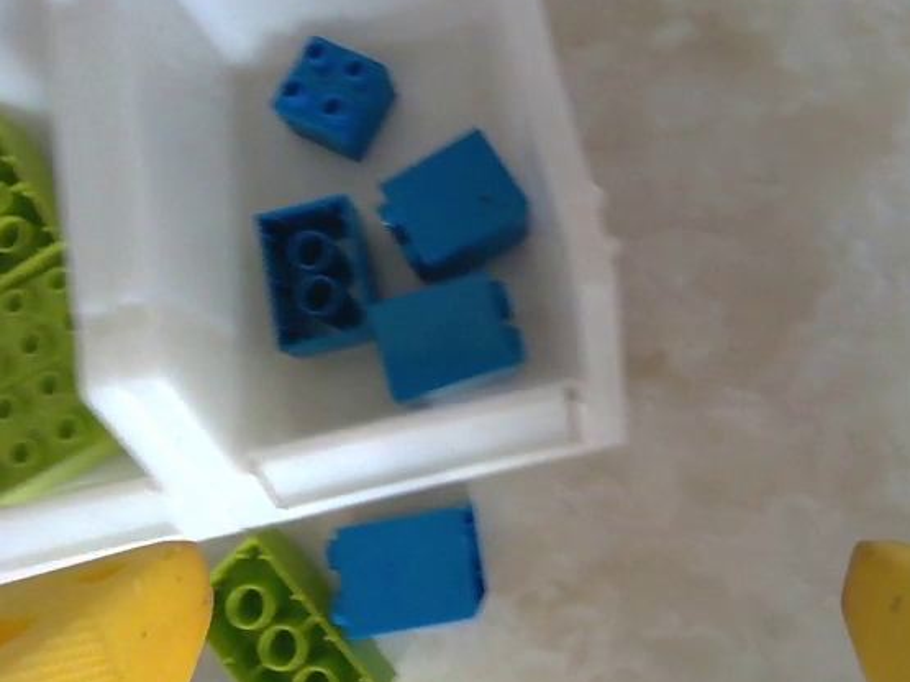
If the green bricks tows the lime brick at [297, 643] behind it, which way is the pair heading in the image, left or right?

left

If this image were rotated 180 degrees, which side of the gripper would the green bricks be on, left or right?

right

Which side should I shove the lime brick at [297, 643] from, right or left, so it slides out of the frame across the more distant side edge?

left

